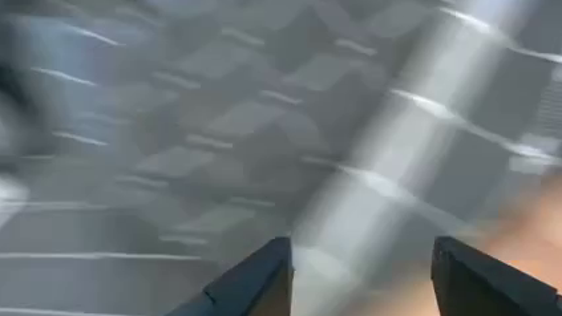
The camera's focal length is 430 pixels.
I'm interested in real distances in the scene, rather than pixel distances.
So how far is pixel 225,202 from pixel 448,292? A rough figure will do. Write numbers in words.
fourteen centimetres
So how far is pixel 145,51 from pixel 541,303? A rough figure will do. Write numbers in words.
twenty-eight centimetres
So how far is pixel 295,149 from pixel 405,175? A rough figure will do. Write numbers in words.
six centimetres
